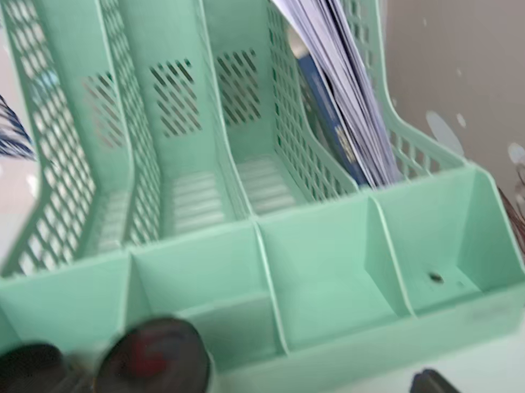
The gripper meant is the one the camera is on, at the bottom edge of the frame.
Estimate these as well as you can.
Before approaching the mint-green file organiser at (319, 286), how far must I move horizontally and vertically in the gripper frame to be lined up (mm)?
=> 52 mm to the right and 103 mm down
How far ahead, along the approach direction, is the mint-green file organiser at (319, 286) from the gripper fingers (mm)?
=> 153 mm
